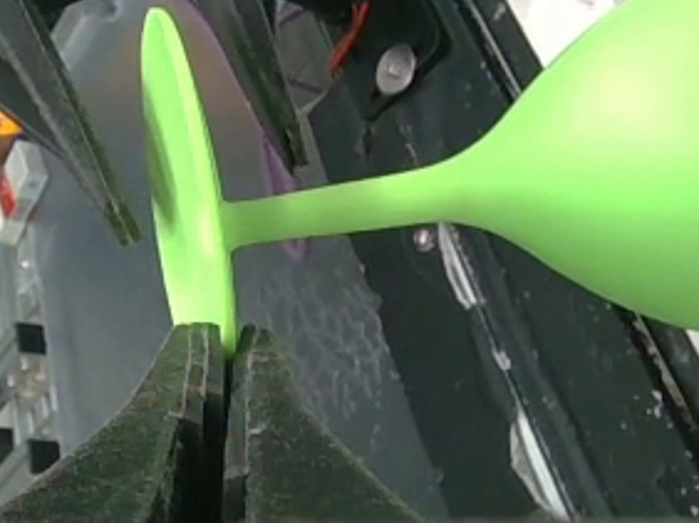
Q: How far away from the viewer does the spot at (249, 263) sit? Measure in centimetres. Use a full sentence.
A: The camera sees the spot at (249, 263) at a depth of 63.7 cm.
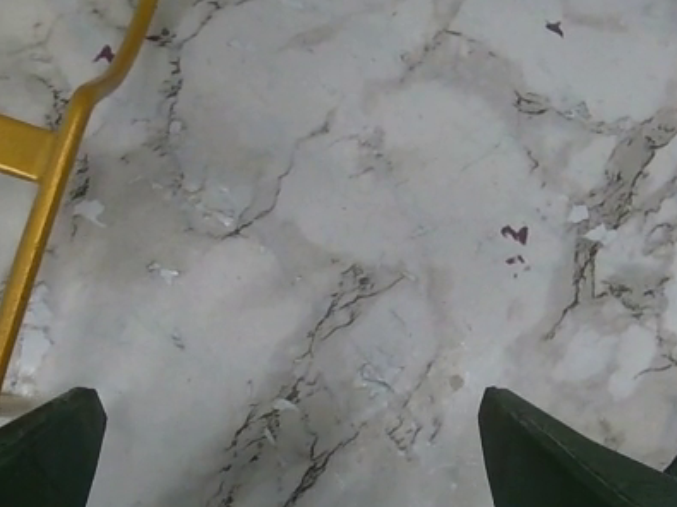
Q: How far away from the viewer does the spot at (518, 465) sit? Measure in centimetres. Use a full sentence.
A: The camera sees the spot at (518, 465) at a depth of 11.9 cm.
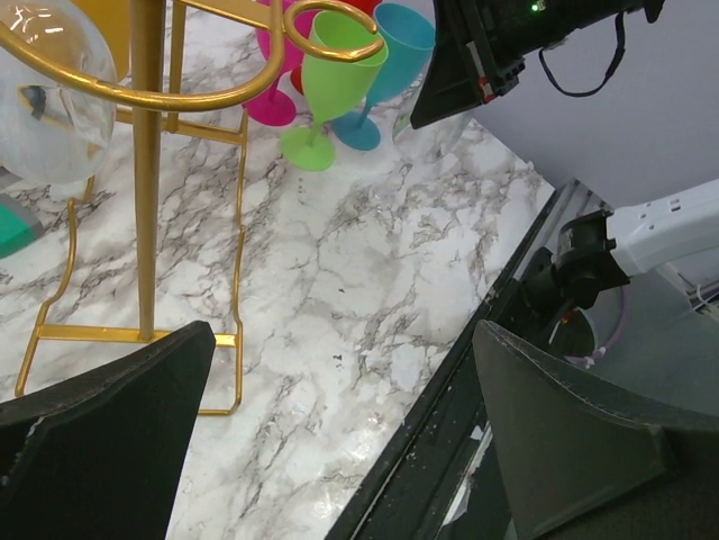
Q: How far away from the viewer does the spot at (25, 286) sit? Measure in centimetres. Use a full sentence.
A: The camera sees the spot at (25, 286) at a depth of 37.8 cm.
